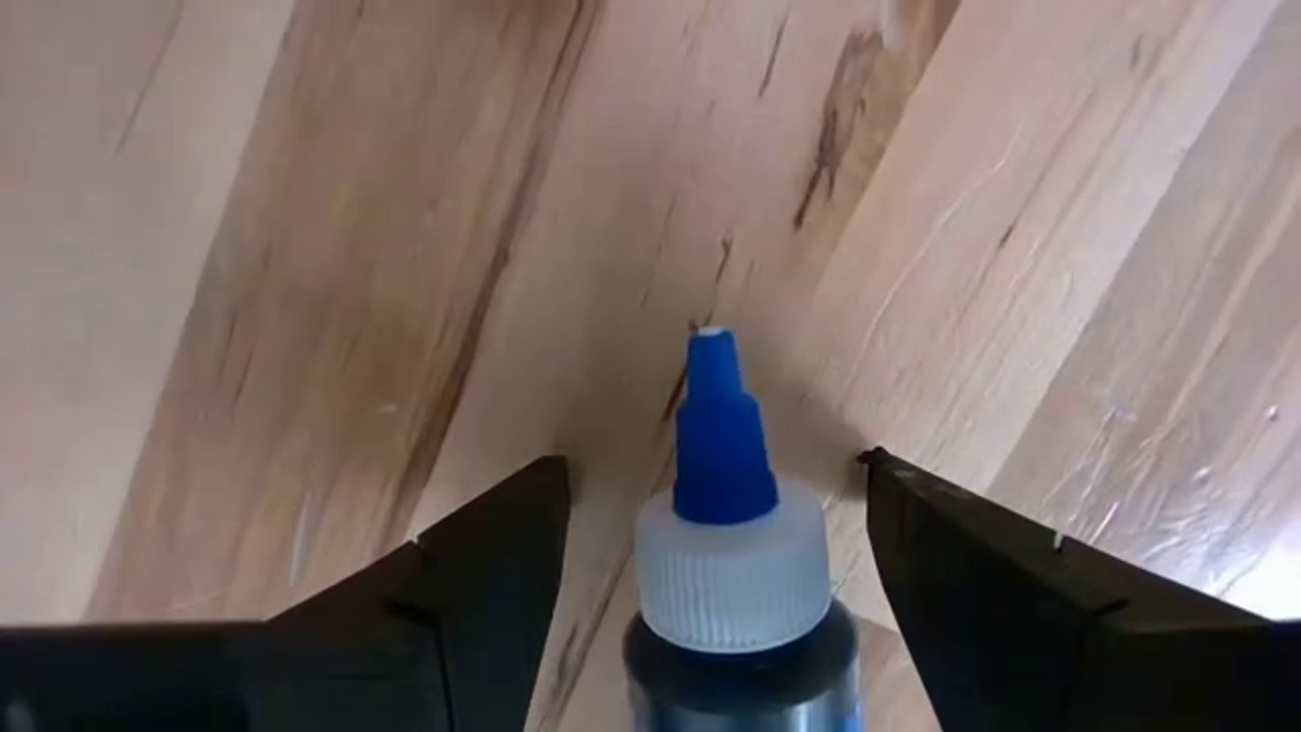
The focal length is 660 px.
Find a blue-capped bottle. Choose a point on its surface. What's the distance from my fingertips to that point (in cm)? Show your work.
Where the fingertips would meet: at (725, 480), depth ≈ 10.9 cm
Blue-capped bottle: at (738, 639), depth ≈ 8.6 cm
Ahead = object depth - fingertip depth = 8.6 - 10.9 = -2.3 cm
Right of the fingertips ≈ 0.0 cm
Down from the fingertips ≈ 1.7 cm
Straight-line distance = sqrt(ahead^2 + right^2 + down^2) = sqrt((-2.3)^2 + 0.0^2 + 1.7^2) = 2.9 cm
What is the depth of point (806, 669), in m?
0.087
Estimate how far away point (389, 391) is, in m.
0.102
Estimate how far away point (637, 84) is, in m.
0.096
